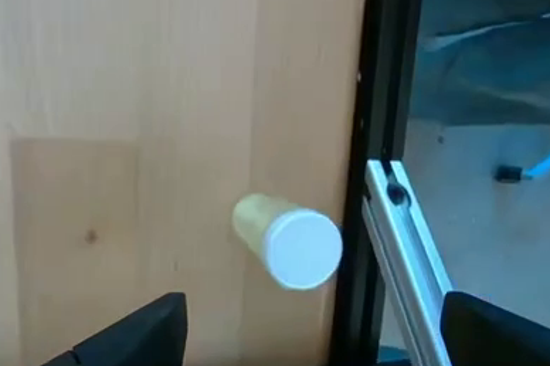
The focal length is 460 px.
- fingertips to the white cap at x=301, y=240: 4.6 centimeters
